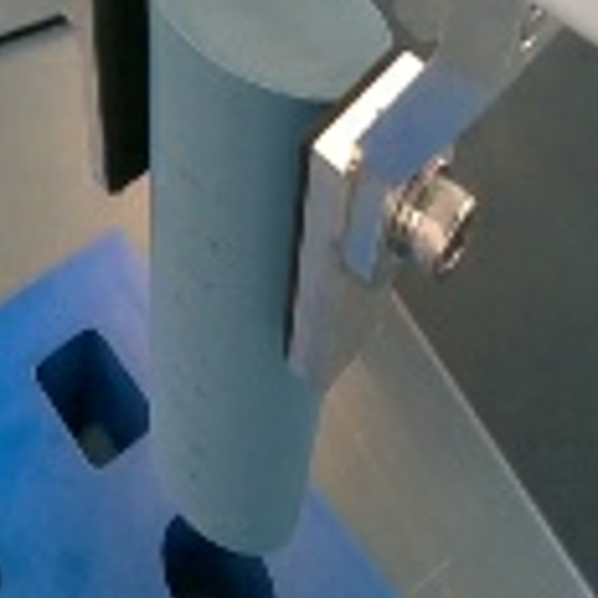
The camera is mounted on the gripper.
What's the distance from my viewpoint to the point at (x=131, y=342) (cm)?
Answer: The camera is 30.4 cm from the point at (x=131, y=342).
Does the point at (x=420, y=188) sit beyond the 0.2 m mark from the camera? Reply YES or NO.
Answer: NO.
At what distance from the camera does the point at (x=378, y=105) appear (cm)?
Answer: 11.6 cm or so.
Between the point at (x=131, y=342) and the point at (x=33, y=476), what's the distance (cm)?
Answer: Around 5.6 cm.
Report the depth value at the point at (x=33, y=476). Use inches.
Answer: Maybe 10.5 in.
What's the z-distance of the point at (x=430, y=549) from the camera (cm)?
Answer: Depth: 33.9 cm.
